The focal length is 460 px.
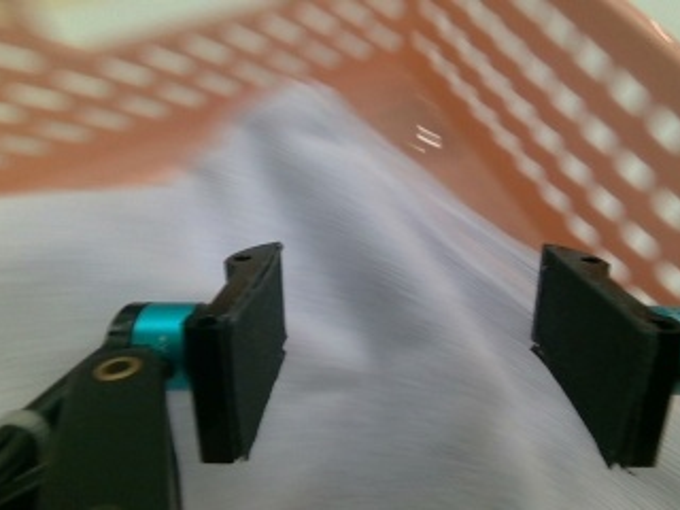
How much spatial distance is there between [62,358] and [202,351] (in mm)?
127

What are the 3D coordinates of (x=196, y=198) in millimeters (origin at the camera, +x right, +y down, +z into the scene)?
(-63, -25, 207)

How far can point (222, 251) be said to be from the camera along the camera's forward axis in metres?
0.195

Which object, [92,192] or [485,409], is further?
[92,192]

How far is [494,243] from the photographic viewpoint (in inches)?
7.85

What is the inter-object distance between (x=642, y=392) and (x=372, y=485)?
0.365 ft

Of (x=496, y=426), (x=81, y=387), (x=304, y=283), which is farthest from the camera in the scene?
(x=304, y=283)

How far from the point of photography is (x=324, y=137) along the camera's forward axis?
0.211 metres

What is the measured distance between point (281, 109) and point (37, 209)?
11.1 centimetres

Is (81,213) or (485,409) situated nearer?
(485,409)

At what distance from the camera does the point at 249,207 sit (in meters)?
0.204

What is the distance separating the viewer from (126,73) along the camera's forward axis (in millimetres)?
186

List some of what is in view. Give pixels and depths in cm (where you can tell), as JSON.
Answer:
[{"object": "cloth", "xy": [394, 426], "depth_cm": 16.4}, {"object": "basket", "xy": [661, 139]}]

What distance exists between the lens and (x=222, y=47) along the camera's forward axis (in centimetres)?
19.6

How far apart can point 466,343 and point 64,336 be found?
0.149m

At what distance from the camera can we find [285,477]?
0.159 metres

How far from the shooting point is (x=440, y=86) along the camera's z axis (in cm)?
22.7

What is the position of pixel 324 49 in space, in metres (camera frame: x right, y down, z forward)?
(-0.007, -0.096, 0.216)
